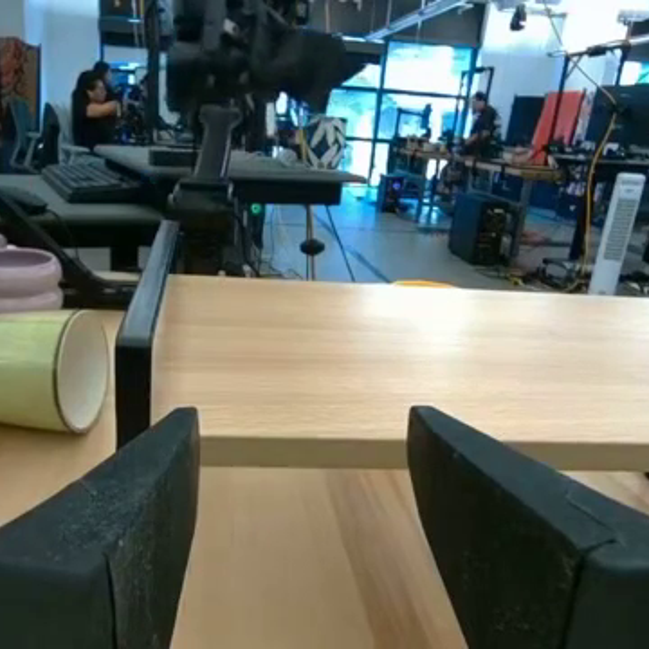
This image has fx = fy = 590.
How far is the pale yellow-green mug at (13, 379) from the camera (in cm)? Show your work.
Real size ≈ 8.3 cm
Edges: (13, 314), (13, 424)
Apparent size = 424 - 314 = 110 px
Distance from the camera = focal length * real size / apparent size = 590 * 8.3 / 110 = 44.5 cm
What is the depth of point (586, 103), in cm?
328.6
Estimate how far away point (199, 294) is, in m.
0.335
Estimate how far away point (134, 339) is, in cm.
18.2
